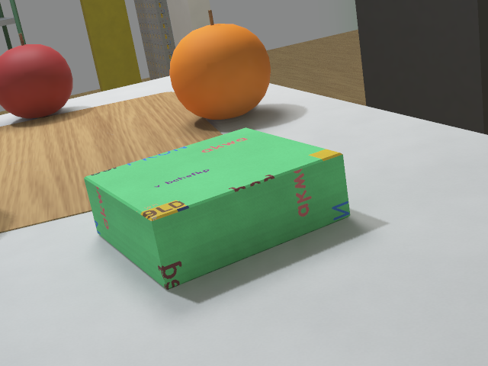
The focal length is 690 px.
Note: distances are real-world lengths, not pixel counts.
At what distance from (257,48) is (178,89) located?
6.0 centimetres

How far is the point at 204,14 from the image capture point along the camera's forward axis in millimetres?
2066

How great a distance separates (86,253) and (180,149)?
6.5 cm

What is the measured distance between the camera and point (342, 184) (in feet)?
0.92

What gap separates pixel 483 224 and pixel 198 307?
0.367ft

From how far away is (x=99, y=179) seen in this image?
297 mm

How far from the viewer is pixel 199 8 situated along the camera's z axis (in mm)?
2056

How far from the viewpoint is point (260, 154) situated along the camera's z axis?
294 millimetres

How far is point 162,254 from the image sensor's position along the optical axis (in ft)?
0.81

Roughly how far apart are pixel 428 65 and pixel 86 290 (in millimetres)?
2376

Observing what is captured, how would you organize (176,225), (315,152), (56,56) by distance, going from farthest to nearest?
(56,56) → (315,152) → (176,225)

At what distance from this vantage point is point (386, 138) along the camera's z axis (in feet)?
1.26

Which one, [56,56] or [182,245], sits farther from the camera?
[56,56]

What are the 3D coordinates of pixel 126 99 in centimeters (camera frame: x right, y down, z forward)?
(-10.7, -7.6, 62.8)

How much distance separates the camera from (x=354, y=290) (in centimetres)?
22.8

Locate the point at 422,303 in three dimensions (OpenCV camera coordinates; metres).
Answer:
(0.055, 0.037, 0.213)

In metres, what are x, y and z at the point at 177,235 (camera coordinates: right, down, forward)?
(-0.024, 0.019, 0.247)

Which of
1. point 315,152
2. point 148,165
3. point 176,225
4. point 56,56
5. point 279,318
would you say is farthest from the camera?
point 56,56

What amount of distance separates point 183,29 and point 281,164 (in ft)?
6.35

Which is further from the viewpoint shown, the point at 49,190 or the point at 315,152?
the point at 49,190

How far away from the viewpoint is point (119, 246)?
288 mm

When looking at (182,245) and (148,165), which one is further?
(148,165)

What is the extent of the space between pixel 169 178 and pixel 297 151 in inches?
2.15
